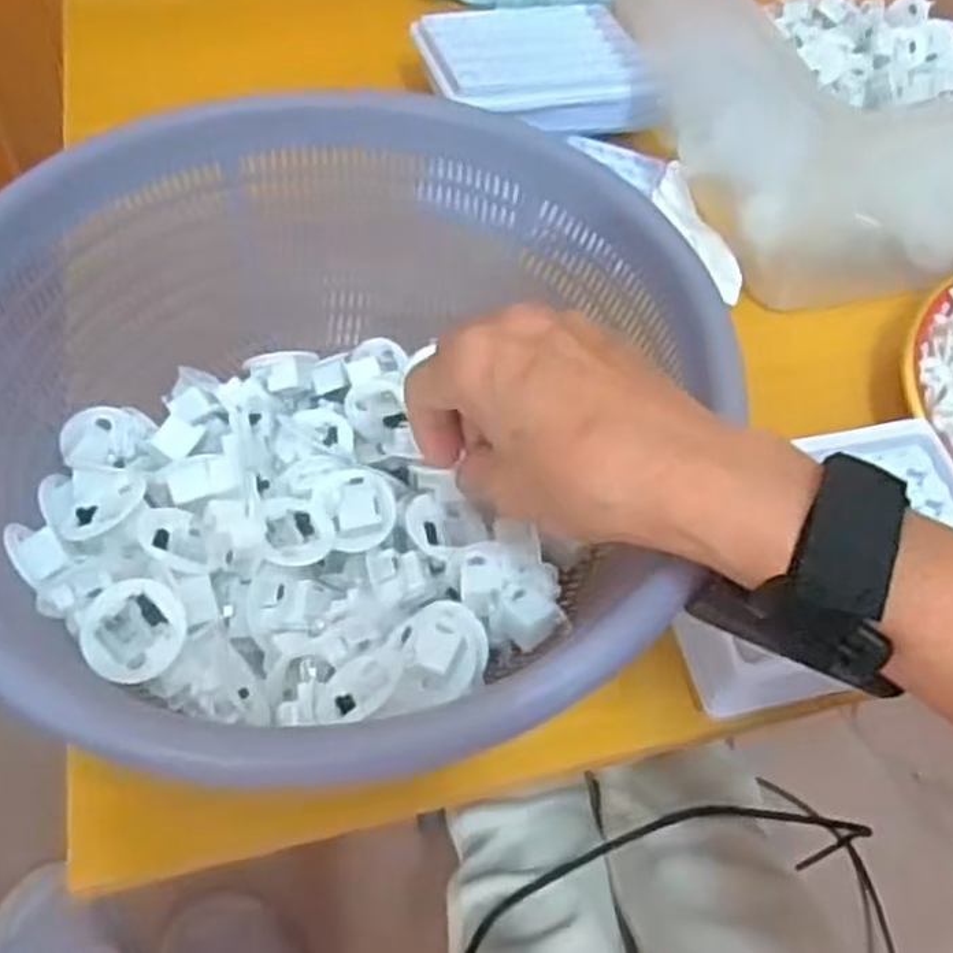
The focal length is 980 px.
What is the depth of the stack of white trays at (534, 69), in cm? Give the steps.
Edge pixels: (428, 78), (642, 67)
Physical size ≈ 12.9 cm
Size in pixels = √((642 − 428)² + (78 − 67)²) = 214 px
Distance from the camera = focal length × physical size / size in pixels = 980 × 12.9 / 214 = 59.1 cm
